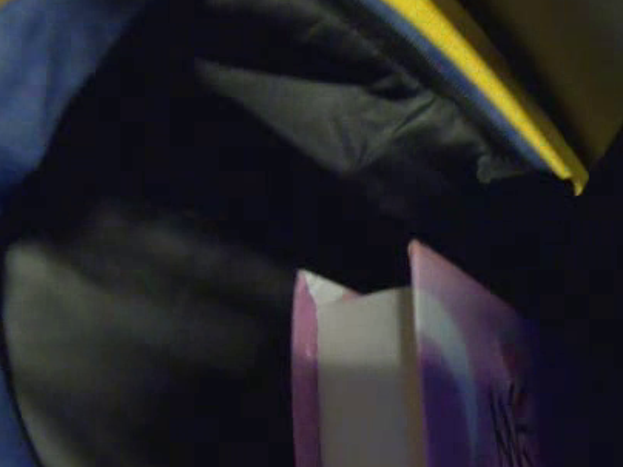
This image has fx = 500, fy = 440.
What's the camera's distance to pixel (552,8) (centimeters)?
30 centimeters.
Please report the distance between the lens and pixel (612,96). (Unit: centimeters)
32 centimeters.
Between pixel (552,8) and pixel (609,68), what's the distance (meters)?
0.07 meters.
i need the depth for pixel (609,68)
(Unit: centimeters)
31 centimeters.
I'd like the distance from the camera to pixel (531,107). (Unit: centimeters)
39 centimeters.
